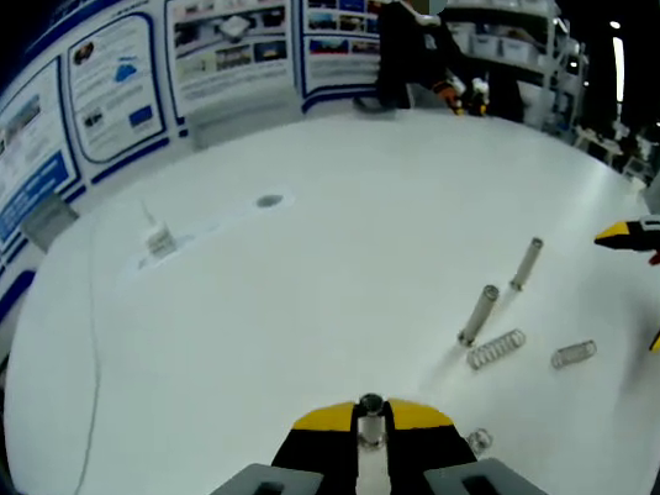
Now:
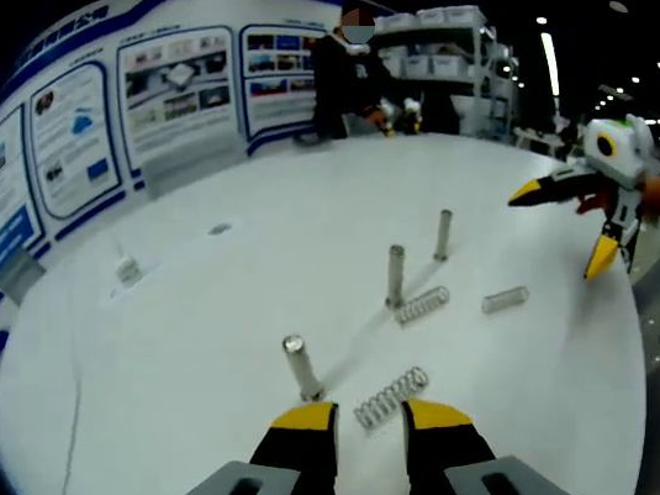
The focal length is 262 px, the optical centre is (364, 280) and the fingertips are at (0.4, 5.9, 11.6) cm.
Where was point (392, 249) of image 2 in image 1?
[486, 290]
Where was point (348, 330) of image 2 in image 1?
[416, 366]
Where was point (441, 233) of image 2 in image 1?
[525, 262]
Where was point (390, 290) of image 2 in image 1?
[469, 328]
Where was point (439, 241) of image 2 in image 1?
[521, 269]
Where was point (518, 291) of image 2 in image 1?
[587, 346]
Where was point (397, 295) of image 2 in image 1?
[474, 334]
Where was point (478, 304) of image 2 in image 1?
[548, 354]
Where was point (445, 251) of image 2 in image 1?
[524, 280]
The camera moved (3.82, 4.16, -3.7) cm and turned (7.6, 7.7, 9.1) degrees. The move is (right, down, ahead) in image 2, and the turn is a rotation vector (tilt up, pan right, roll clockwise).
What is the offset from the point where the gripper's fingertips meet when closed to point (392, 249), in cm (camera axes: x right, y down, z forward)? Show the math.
Same point in image 1: (486, 290)
Lens distortion: small
With the camera's turn undone = (486, 290) rotated by (-7.6, -7.7, -9.1) degrees = (449, 308)
Shift in y = 308 - 249 = 59 px
Pixels from centre = 308 - 280 = 28 px
Depth = (focal length · move down - pixels from centre · move ahead) / shift = (262 · 4.16 - 28 · (-3.7)) / 59 = (1089.92 - (-103.6)) / 59 = 1193.52 / 59 = 20.2 cm
Right of the camera = (x - centre x) · depth / focal length = (392 - 364) · 20.2 / 262 = 2.2 cm
Down from the camera = (y - centre y) · depth / focal length = (249 - 280) · 20.2 / 262 = -2.4 cm
Offset = (right, down, depth) - fingertips = (2.2, -2.4, 20.2) - (0.4, 5.9, 11.6) = (1.8, -8.3, 8.6) cm
If I closed now, would that point be between the fingertips? no
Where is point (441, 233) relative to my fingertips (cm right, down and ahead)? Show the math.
Same point in image 1: (525, 262)
Lens distortion: too large to triangulate
Depth by eye ≈ 26.9 cm
Right of the camera ≈ 8.2 cm
Down from the camera ≈ -4.9 cm
Offset = (right, down, depth) - fingertips = (8.2, -4.9, 26.9) - (0.4, 5.9, 11.6) = (7.8, -10.8, 15.3) cm
If I closed now, would that point be between the fingertips? no
